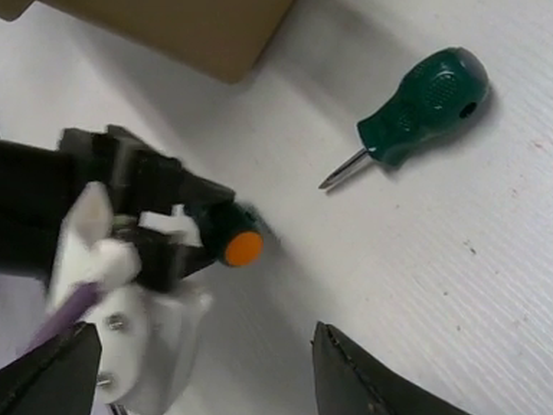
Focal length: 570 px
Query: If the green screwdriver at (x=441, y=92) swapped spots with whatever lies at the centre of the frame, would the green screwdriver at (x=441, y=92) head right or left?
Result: Left
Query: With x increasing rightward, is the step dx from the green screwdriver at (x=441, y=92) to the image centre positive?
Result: No
